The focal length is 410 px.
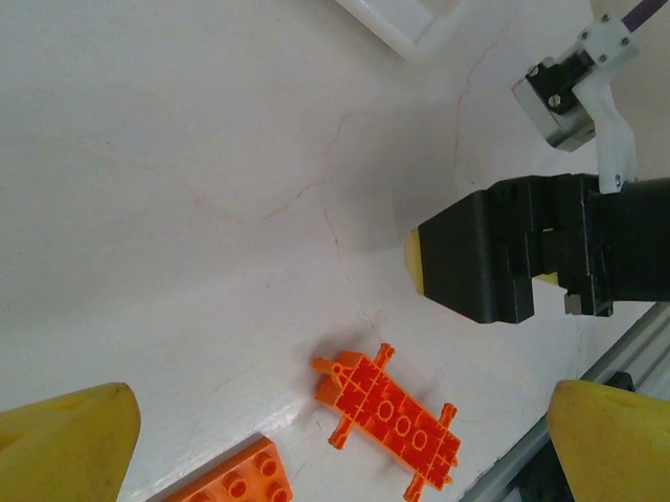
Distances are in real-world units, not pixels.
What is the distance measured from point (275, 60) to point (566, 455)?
0.23m

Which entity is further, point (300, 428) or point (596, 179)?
point (300, 428)

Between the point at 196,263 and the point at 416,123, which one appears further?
the point at 416,123

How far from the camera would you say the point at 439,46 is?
0.25 meters

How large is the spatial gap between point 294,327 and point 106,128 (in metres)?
0.13

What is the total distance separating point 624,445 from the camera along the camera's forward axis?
70mm

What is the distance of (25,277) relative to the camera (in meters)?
0.16

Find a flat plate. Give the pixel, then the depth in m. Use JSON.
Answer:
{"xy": [236, 481], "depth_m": 0.182}

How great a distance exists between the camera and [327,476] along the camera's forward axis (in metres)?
0.22

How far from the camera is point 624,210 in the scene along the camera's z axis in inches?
6.74

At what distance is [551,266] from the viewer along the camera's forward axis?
0.17 meters

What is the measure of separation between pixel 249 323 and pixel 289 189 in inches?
2.99

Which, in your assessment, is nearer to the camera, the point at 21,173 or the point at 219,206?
the point at 21,173

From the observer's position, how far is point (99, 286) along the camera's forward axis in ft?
0.57

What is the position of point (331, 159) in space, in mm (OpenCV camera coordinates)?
(-2, -54, 247)

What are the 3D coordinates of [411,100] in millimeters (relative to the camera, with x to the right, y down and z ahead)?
(54, -106, 291)

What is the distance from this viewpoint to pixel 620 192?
0.573 ft

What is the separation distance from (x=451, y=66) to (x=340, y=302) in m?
0.21
